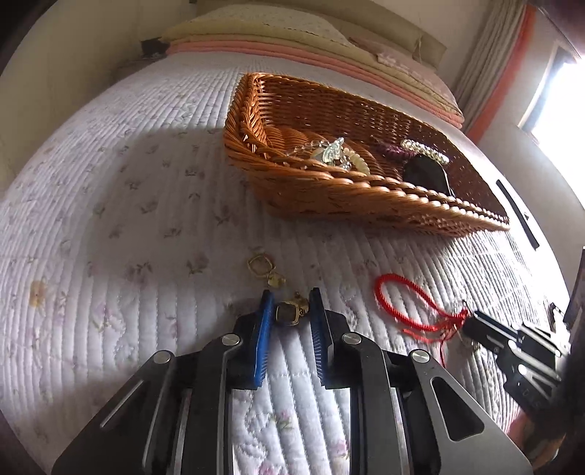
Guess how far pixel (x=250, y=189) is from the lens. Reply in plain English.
Estimated at 169 mm.

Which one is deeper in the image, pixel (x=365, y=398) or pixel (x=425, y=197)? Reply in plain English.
Looks like pixel (x=425, y=197).

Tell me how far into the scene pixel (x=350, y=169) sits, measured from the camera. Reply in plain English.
Pixel (x=350, y=169) sits about 174 mm away.

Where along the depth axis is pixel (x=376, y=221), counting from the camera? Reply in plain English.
164 mm or so.

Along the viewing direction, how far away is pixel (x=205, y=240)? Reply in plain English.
Maybe 133 mm.

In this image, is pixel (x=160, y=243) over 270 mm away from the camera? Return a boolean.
False

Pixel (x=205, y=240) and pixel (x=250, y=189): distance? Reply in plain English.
Just about 58 mm.

